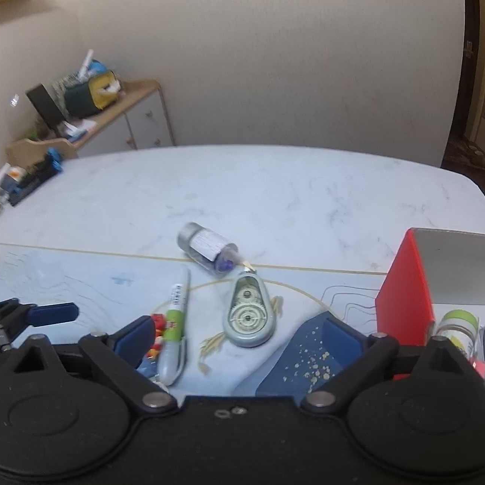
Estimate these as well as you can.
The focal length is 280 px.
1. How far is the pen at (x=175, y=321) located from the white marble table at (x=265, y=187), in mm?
Approximately 258 millimetres.
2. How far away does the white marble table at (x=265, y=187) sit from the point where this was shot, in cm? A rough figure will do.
About 43 centimetres.
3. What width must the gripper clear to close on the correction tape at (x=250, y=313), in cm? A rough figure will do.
Best guess: 5 centimetres.
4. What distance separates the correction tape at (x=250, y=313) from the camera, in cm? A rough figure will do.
Approximately 27 centimetres.
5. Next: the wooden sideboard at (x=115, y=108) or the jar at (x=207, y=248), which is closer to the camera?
The nearer one is the jar.
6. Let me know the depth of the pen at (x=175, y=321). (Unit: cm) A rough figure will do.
Looks like 27 centimetres.
